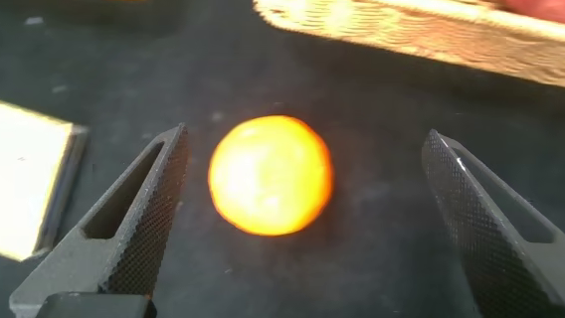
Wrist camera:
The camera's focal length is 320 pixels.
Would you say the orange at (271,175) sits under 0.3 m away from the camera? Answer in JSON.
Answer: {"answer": true}
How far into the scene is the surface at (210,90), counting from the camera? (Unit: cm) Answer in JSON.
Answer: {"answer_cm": 23.7}
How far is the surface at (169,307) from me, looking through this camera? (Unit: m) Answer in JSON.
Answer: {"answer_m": 0.235}
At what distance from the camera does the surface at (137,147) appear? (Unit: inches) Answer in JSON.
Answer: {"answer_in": 9.3}
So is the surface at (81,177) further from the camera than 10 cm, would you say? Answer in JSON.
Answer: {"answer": true}
